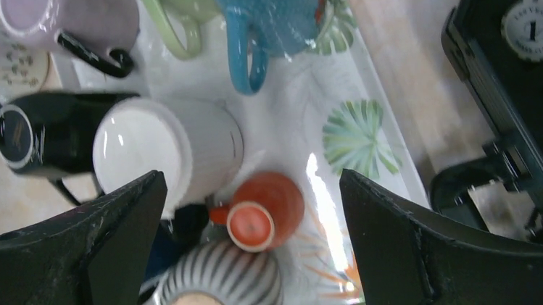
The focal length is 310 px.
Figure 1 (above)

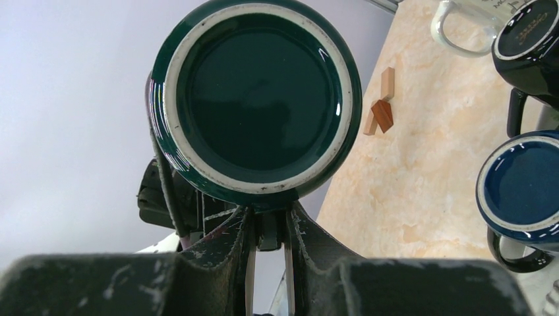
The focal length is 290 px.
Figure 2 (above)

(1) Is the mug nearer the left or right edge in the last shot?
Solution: right
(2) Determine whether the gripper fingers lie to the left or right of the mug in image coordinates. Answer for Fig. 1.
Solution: right
